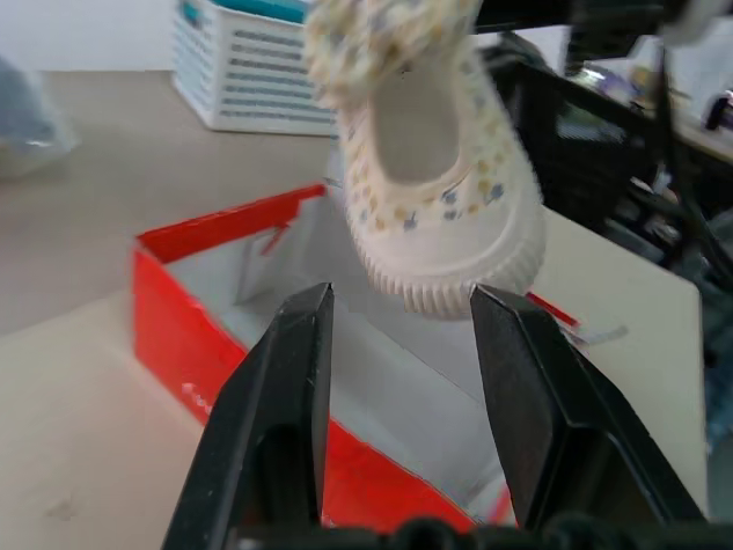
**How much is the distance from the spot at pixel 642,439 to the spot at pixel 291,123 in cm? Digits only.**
56.7

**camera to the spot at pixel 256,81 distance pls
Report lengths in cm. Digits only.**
51.4

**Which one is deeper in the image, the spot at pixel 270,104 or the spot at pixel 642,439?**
spot at pixel 270,104

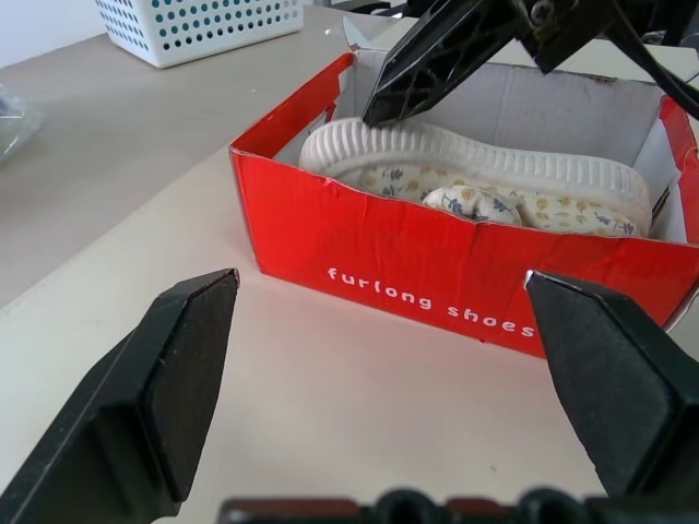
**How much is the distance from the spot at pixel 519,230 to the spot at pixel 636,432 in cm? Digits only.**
10.2

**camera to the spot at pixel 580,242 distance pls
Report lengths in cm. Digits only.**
15.3

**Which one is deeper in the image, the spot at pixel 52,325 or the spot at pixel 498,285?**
spot at pixel 52,325

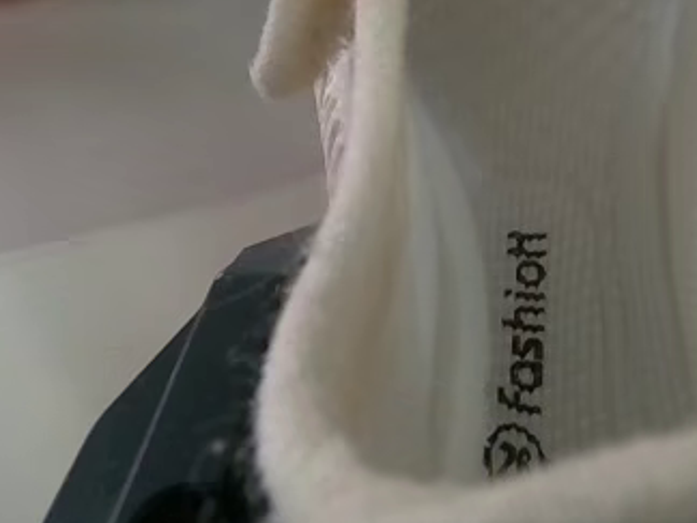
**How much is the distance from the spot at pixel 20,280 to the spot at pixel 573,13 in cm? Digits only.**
17.9

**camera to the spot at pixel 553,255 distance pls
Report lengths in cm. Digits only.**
10.5

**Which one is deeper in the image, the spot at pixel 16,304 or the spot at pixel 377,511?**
spot at pixel 16,304

